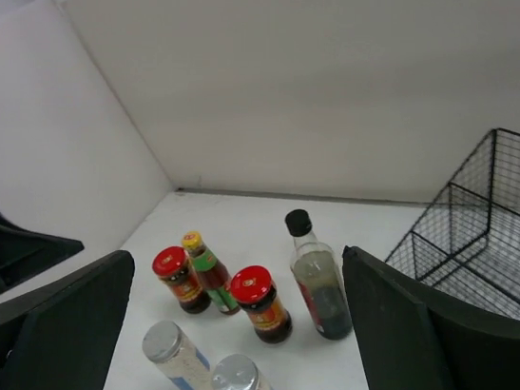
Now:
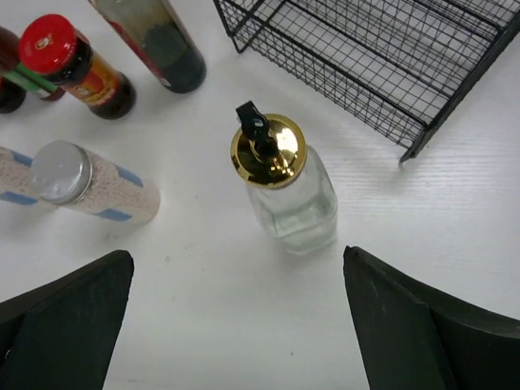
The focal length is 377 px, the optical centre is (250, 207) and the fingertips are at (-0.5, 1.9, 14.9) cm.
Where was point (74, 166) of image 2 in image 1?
[247, 378]
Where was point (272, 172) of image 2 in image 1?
out of view
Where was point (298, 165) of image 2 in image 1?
out of view
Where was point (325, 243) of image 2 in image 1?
out of view
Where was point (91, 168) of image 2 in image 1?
[258, 383]
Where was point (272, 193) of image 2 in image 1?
out of view
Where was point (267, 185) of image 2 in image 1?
out of view
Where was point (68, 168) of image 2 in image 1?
[243, 378]
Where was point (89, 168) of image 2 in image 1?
[256, 383]
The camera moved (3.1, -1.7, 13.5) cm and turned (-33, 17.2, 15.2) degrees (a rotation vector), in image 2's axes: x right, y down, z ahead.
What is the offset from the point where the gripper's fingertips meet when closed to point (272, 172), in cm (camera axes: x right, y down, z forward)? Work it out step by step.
In image 1: out of view, so can't triangulate
Depth ≈ 17.3 cm
Right of the camera = (x - centre x) × depth / focal length = (272 - 250) × 17.3 / 377 = 1.0 cm
Down from the camera = (y - centre y) × depth / focal length = (172 - 207) × 17.3 / 377 = -1.6 cm
From the fingertips = (right, down, depth) - fingertips = (1.0, -1.6, 17.3) - (-0.5, 1.9, 14.9) = (1.5, -3.5, 2.4) cm
Between the fingers? no
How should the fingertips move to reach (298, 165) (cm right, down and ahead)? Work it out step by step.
In image 1: out of view, so can't triangulate
Depth ≈ 17.1 cm
Right of the camera = (x - centre x) × depth / focal length = (298 - 250) × 17.1 / 377 = 2.2 cm
Down from the camera = (y - centre y) × depth / focal length = (165 - 207) × 17.1 / 377 = -1.9 cm
From the fingertips = (right, down, depth) - fingertips = (2.2, -1.9, 17.1) - (-0.5, 1.9, 14.9) = (2.7, -3.8, 2.2) cm
Between the fingers? no
